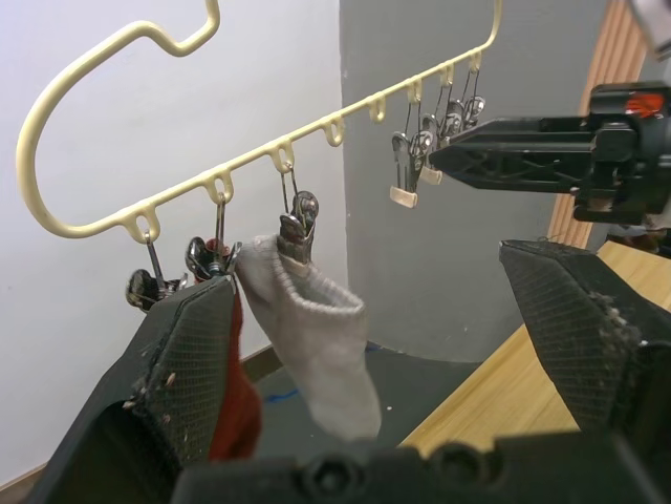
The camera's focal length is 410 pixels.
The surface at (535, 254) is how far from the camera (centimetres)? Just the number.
9.2
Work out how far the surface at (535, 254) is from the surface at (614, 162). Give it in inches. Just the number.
4.7
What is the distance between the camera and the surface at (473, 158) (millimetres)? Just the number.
206
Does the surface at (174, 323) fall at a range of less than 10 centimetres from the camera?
Yes.
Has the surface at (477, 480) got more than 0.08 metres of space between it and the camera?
No.
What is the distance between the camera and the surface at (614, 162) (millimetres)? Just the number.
176
